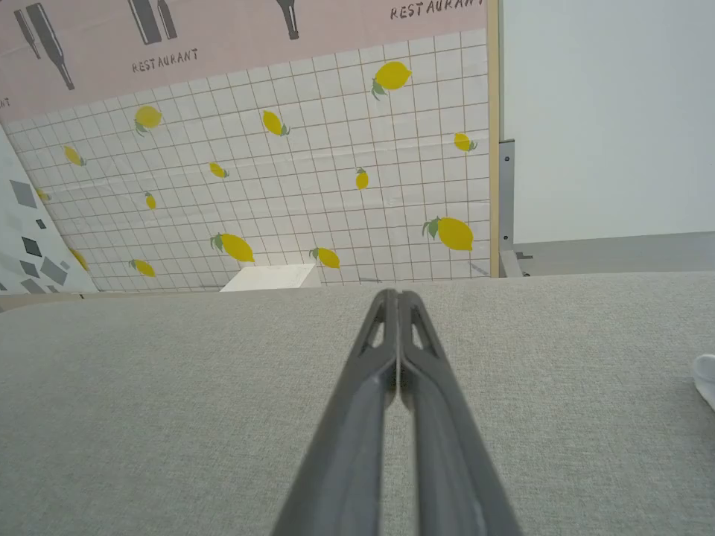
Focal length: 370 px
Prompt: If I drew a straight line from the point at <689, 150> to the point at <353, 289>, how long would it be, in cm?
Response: Close to 92.8 cm.

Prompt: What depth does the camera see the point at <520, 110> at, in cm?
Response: 85.0 cm, roughly.

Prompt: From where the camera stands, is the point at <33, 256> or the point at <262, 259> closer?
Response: It's the point at <262, 259>.

